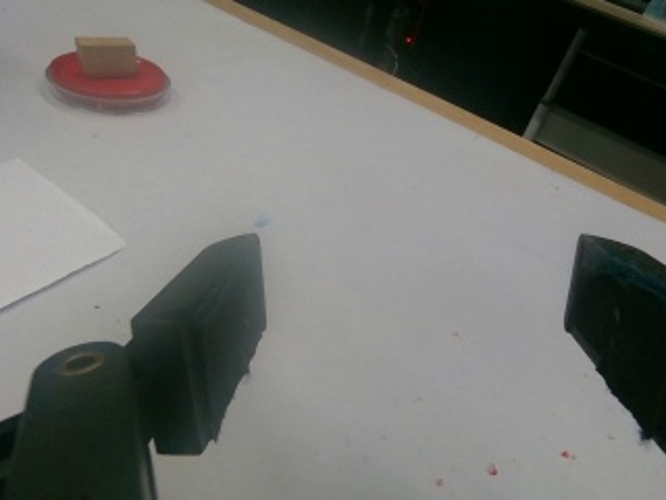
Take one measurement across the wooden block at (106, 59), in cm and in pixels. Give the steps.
Physical size ≈ 2.5 cm
Opposite edges: (106, 38), (106, 76)
Size in pixels = 76 - 38 = 38 px
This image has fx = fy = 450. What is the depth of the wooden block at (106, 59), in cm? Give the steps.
Distance from the camera = focal length * physical size / size in pixels = 450 * 2.5 / 38 = 29.6 cm
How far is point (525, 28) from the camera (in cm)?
162.6
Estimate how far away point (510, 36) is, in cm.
167.4
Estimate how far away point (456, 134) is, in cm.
44.2
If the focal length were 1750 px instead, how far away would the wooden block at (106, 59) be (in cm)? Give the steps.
Distance from the camera = focal length * physical size / size in pixels = 1750 * 2.5 / 38 = 115.1 cm
